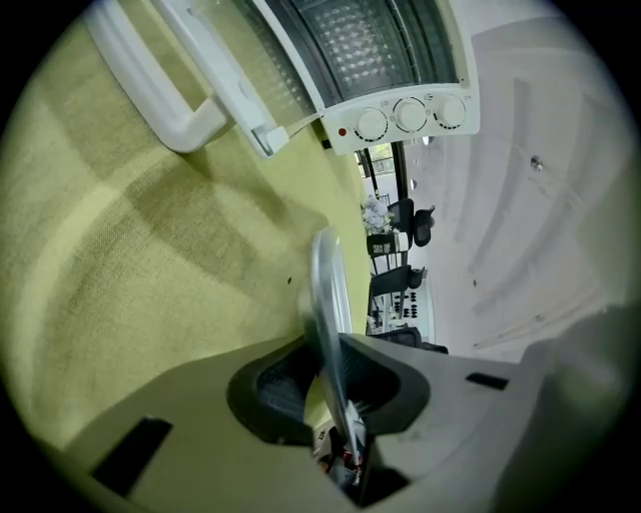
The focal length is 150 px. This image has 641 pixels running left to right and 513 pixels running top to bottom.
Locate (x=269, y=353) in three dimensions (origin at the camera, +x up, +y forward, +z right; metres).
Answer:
(-0.049, 0.069, -0.027)

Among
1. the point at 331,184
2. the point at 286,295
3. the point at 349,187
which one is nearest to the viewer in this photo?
the point at 286,295

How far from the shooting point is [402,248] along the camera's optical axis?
0.55m

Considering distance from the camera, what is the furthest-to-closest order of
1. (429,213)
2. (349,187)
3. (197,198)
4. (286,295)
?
(429,213)
(349,187)
(286,295)
(197,198)

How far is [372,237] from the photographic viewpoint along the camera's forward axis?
0.57 meters

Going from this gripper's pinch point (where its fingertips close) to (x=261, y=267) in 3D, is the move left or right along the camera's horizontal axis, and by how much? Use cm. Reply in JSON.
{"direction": "left", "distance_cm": 5.6}

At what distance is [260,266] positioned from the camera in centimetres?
11.4

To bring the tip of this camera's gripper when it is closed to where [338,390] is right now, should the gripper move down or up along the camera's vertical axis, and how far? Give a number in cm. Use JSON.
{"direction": "down", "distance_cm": 3.1}

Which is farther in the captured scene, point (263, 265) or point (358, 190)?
point (358, 190)

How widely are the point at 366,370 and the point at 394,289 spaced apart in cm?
168.7

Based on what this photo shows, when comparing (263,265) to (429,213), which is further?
(429,213)

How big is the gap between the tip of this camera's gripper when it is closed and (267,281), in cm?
6.4

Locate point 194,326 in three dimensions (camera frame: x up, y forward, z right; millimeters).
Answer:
(-37, 64, -69)

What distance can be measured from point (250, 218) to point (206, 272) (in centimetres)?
5.1

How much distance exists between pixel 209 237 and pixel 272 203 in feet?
0.22

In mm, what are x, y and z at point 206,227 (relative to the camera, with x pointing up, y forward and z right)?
(18, 77, -68)

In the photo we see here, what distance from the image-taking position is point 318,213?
214 millimetres

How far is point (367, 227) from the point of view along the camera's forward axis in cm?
57.4

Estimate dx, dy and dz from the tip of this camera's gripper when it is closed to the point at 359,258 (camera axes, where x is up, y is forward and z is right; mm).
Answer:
(55, 321, 98)

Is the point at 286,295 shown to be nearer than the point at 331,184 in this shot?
Yes

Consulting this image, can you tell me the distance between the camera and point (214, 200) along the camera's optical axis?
0.265 feet

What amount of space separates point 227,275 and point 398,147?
3.616 feet

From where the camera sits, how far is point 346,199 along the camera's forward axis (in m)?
0.35

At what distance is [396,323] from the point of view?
2061mm

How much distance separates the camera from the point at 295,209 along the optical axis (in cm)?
16.2

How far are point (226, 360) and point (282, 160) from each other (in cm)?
17.7

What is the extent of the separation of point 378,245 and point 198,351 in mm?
579
